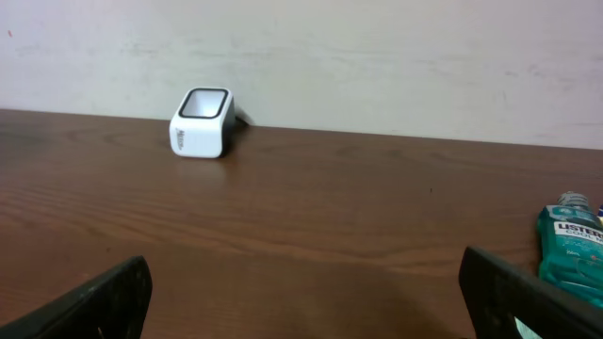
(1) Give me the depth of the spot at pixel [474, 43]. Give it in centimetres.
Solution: 47
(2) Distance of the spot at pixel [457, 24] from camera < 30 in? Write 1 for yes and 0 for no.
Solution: 1
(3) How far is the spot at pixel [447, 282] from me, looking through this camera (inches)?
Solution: 12
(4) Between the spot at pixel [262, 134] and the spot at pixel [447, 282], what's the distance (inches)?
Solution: 16
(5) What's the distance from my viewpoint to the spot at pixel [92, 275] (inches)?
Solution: 12
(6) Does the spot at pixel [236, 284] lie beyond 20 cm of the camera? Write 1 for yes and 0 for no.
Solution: 1
